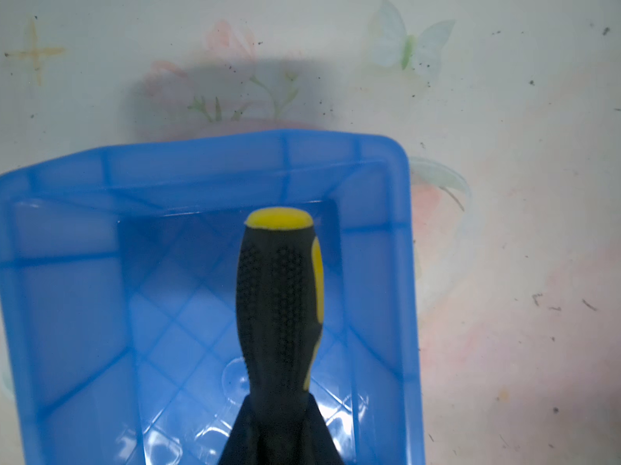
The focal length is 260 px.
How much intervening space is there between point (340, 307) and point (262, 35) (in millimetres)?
144

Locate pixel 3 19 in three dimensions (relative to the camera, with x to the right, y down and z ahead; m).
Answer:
(-0.162, -0.106, 0.123)

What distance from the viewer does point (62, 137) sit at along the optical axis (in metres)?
0.128

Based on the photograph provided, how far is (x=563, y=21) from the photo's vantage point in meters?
0.161

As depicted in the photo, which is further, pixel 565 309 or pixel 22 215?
pixel 565 309

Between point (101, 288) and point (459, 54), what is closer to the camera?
point (101, 288)

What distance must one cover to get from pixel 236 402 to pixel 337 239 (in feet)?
0.336

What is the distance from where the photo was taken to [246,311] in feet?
0.209

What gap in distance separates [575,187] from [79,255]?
258mm

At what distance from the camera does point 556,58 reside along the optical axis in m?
0.161

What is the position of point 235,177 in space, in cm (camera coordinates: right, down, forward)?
(-2.8, -1.9, 9.3)

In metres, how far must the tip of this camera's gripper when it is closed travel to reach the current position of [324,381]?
0.062

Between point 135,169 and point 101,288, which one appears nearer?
point 135,169

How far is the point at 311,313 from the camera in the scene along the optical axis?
0.065 metres

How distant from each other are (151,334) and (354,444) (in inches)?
5.08

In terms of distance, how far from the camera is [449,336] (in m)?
0.157

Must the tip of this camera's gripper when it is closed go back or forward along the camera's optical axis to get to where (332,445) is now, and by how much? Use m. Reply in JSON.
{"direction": "back", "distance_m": 0.026}

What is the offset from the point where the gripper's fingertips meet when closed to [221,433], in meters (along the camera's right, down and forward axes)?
(-0.040, 0.054, 0.046)

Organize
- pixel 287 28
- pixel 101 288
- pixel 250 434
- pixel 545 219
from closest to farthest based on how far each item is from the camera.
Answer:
pixel 250 434 < pixel 101 288 < pixel 287 28 < pixel 545 219

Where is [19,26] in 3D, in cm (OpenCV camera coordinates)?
(-15.4, -10.3, 12.4)

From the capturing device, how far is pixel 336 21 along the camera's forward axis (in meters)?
0.144

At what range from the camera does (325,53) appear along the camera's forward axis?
144mm

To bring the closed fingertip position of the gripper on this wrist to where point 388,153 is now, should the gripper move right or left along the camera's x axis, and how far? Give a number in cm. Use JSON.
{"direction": "right", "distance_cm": 3.7}

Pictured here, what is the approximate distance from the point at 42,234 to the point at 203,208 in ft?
0.212

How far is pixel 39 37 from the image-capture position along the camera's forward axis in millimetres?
125

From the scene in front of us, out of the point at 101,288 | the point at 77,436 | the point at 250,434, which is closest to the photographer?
the point at 250,434

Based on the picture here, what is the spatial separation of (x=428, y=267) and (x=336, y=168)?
89 mm
